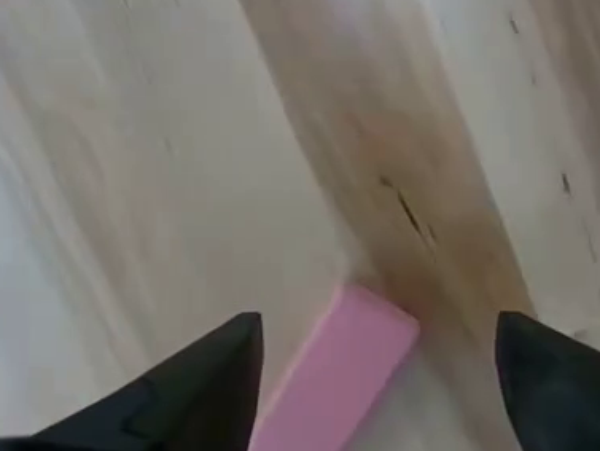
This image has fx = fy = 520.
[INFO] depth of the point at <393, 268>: 14.3 centimeters.
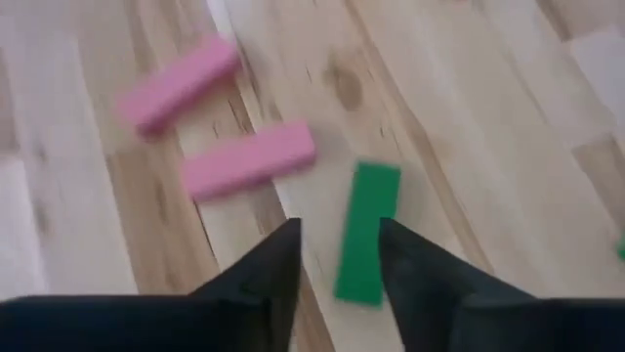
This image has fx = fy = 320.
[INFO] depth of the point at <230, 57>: 19.0 centimeters.
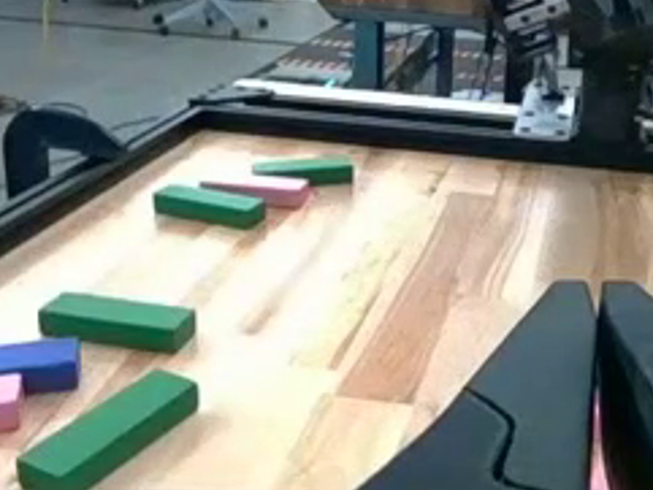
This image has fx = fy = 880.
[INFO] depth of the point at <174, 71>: 437.5 centimeters.
